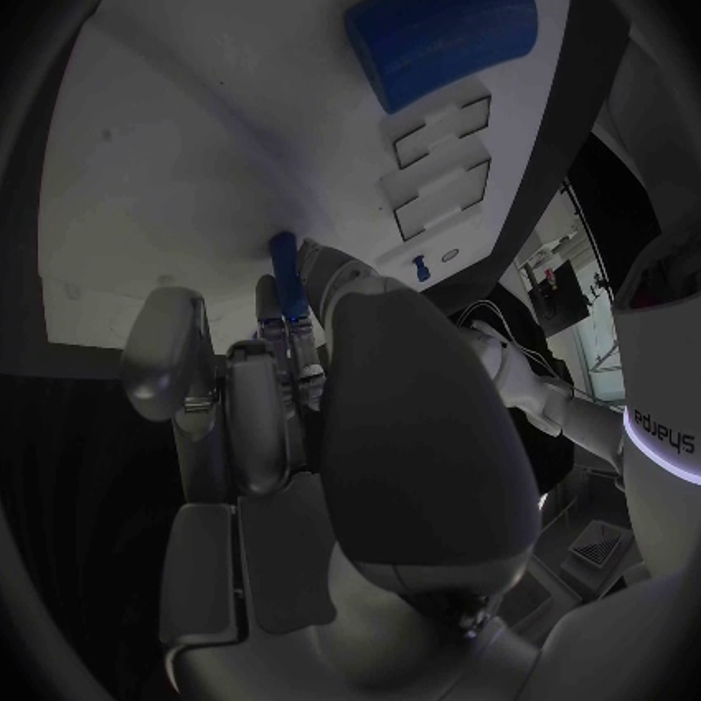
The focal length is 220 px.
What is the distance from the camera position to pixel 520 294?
1.281 meters

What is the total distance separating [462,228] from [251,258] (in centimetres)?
18.9

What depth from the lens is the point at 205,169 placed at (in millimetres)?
65

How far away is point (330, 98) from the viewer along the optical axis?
0.227 feet

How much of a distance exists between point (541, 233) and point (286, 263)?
165.3 centimetres

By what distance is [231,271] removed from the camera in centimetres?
12.5

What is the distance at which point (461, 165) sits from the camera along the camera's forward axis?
0.104 meters

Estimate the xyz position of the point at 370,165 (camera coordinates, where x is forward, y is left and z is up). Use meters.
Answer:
(0.109, -0.011, 0.084)

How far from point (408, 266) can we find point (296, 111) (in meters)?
0.181

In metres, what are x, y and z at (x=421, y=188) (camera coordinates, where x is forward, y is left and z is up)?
(0.114, -0.042, 0.076)

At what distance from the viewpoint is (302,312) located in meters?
0.134

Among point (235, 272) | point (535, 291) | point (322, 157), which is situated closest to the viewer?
point (322, 157)

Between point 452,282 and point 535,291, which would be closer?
point 452,282

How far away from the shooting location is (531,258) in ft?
3.824

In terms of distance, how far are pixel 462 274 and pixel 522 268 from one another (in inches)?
55.55

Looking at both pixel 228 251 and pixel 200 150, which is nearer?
pixel 200 150

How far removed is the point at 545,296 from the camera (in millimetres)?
1288

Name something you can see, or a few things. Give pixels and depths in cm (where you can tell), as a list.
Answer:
- small blue peg [286, 277]: 12.0 cm
- large cylinder [442, 28]
